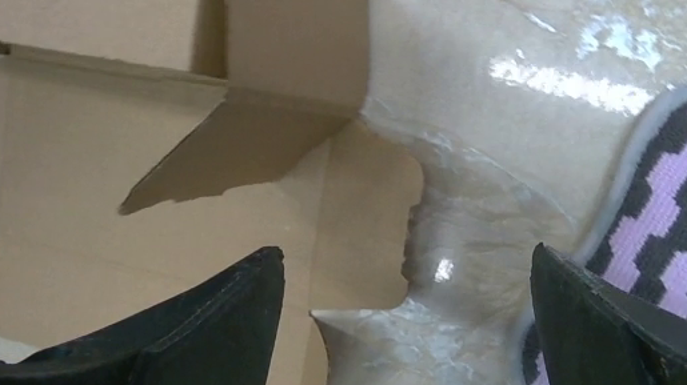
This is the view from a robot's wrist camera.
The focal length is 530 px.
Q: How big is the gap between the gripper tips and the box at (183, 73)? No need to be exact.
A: 8 centimeters
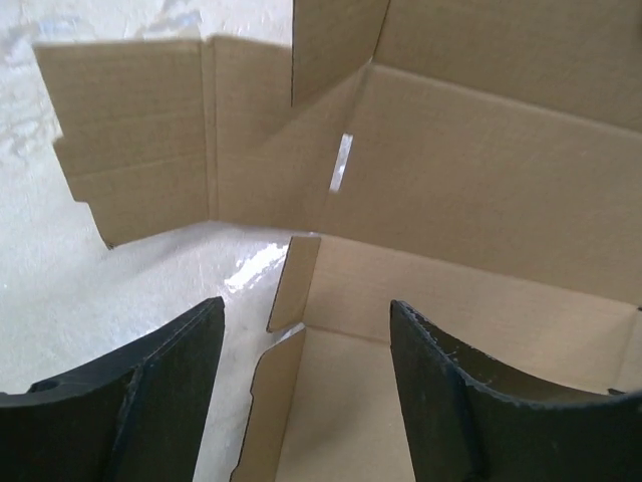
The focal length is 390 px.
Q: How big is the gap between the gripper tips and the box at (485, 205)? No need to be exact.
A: 10 centimeters
